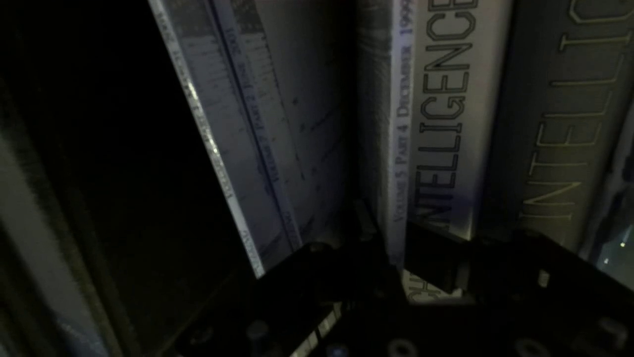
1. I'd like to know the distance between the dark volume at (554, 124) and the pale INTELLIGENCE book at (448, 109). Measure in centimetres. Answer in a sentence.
As the crow flies, the dark volume at (554, 124) to the pale INTELLIGENCE book at (448, 109) is 3.4 cm.
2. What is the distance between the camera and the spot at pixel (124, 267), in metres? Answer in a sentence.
From the lens, the spot at pixel (124, 267) is about 0.134 m away.
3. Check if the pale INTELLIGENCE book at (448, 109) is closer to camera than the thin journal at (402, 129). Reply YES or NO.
NO
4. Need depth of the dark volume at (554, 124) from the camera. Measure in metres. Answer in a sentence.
Looking through the camera, the dark volume at (554, 124) is about 0.115 m away.
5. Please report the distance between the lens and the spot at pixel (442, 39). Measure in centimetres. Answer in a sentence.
The spot at pixel (442, 39) appears at a camera distance of 11.5 cm.
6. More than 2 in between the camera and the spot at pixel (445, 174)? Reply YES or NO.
YES
